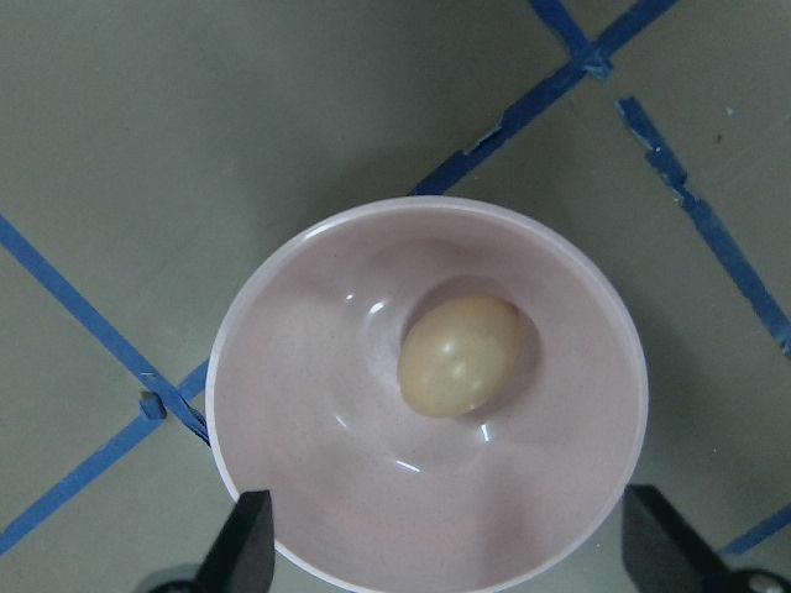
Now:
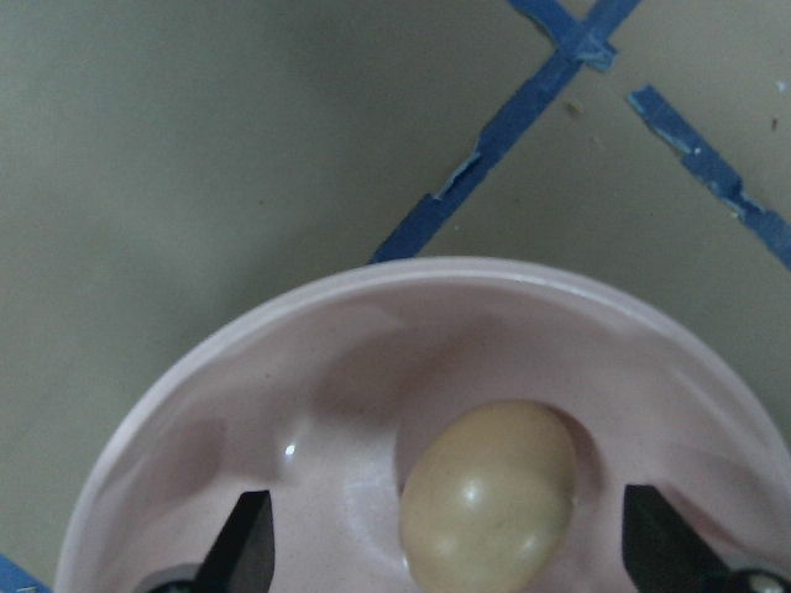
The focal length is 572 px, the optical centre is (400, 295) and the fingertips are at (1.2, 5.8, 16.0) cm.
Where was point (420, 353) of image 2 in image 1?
[437, 257]
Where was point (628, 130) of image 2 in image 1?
[611, 126]
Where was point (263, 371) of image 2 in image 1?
[334, 252]
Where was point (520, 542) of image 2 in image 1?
[473, 382]
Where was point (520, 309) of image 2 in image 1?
[506, 240]
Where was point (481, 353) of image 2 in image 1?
[477, 265]
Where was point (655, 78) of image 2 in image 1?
[637, 92]
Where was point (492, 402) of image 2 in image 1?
[477, 295]
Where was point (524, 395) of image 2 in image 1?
[501, 297]
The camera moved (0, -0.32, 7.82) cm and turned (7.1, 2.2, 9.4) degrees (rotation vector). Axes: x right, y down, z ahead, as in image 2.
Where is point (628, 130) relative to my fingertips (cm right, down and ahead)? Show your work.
In image 1: (611, 126)
Lens distortion: small
With the camera's turn undone = (611, 126) rotated by (-7.1, -2.2, -9.4) degrees = (557, 173)
Parallax in x = 557 − 628 = -71 px
Pixels from centre = 557 − 400 = 157 px
Depth = (focal length × move right − pixels from centre × move ahead) / parallax = (572 × 0 − 157 × 7.82) / (-71) = (0 − 1227.74) / (-71) = -1227.74 / (-71) = 17.3 cm
Right of the camera = (x − centre x) × depth / focal length = (628 − 400) × 17.3 / 572 = 6.9 cm
Down from the camera = (y − centre y) × depth / focal length = (130 − 295) × 17.3 / 572 = -5.0 cm
From the fingertips = (right, down, depth) − fingertips = (6.9, -5.0, 17.3) − (1.2, 5.8, 16.0) = (5.7, -10.8, 1.3) cm
Is that point where the fingertips would close? no
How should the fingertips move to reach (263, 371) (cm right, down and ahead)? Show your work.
In image 1: (334, 252)
Lens distortion: small
With the camera's turn undone = (334, 252) rotated by (-7.1, -2.2, -9.4) degrees = (311, 336)
Parallax in x = 311 − 263 = 48 px
Pixels from centre = 311 − 400 = -89 px
Depth = (focal length × move right − pixels from centre × move ahead) / parallax = (572 × 0 − (-89) × 7.82) / 48 = (0 − (-695.98)) / 48 = 695.98 / 48 = 14.5 cm
Right of the camera = (x − centre x) × depth / focal length = (263 − 400) × 14.5 / 572 = -3.5 cm
Down from the camera = (y − centre y) × depth / focal length = (371 − 295) × 14.5 / 572 = 1.9 cm
From the fingertips = (right, down, depth) − fingertips = (-3.5, 1.9, 14.5) − (1.2, 5.8, 16.0) = (-4.7, -3.9, -1.5) cm
Is that point where the fingertips would close? no
